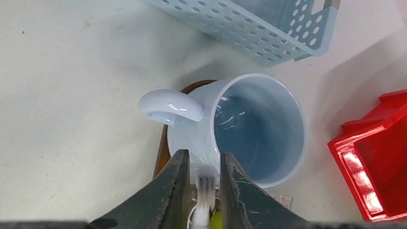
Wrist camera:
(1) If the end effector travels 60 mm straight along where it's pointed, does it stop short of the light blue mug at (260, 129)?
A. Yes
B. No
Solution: A
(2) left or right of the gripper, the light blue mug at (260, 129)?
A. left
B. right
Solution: B
